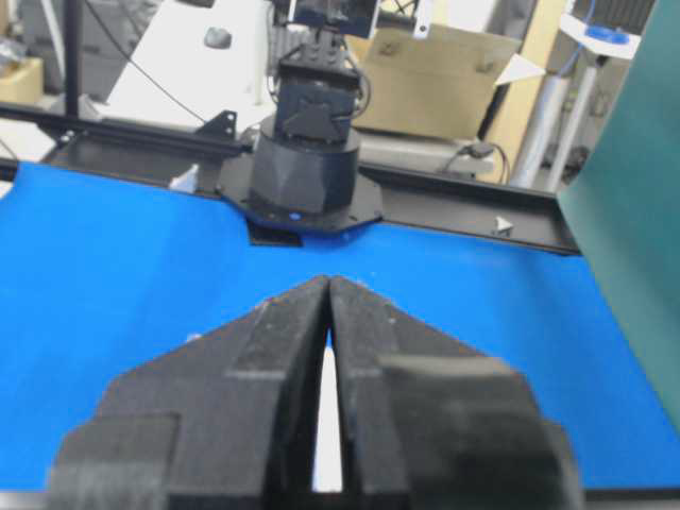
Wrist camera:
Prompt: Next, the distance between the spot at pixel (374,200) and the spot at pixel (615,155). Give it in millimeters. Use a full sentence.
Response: The vector from the spot at pixel (374,200) to the spot at pixel (615,155) has a length of 280mm.

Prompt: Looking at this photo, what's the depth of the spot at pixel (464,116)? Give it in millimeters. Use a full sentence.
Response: From the look of it, the spot at pixel (464,116) is 1180mm from the camera.

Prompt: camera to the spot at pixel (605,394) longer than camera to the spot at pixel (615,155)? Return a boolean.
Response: False

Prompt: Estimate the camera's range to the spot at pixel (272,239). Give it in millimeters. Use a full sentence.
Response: Along the camera's viewing axis, the spot at pixel (272,239) is 770mm out.

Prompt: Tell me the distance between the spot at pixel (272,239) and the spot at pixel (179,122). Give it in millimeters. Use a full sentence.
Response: In the real scene, the spot at pixel (272,239) and the spot at pixel (179,122) are separated by 383mm, point to point.

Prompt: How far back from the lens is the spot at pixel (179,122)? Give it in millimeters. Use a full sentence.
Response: From the lens, the spot at pixel (179,122) is about 1057mm away.

